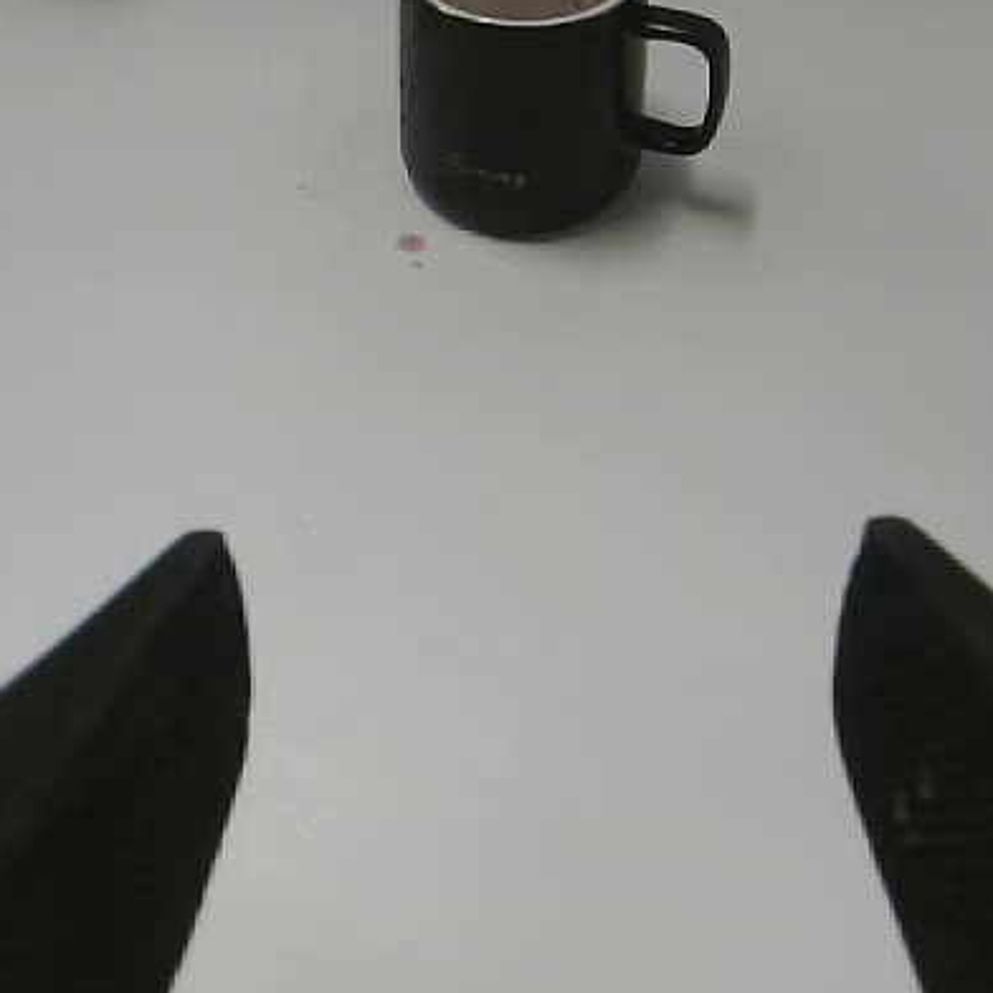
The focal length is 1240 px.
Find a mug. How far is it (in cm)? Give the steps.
Location: (523, 72)
Endpoints: (398, 65), (730, 65)
Size in the image = 730 - 398 = 332 px
Physical size: about 11.0 cm
Depth = focal length * physical size / size in the image = 1240 * 11.0 / 332 = 41.1 cm
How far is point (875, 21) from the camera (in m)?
0.534
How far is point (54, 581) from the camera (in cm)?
35.6
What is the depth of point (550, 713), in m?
0.338
